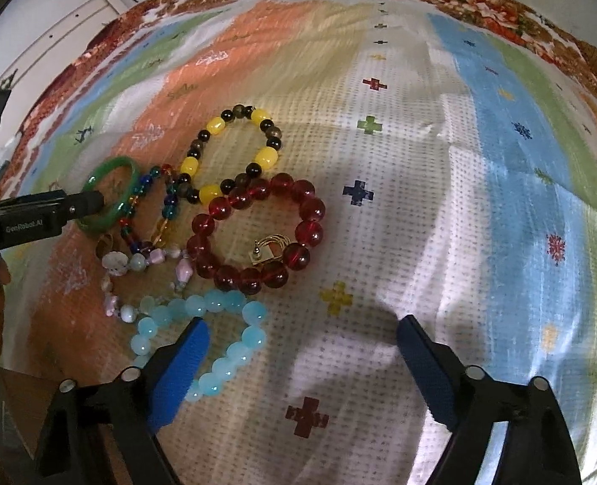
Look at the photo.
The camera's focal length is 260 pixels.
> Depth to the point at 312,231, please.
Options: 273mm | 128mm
128mm
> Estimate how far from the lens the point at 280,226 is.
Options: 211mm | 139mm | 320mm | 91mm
139mm
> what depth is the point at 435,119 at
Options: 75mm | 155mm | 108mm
155mm
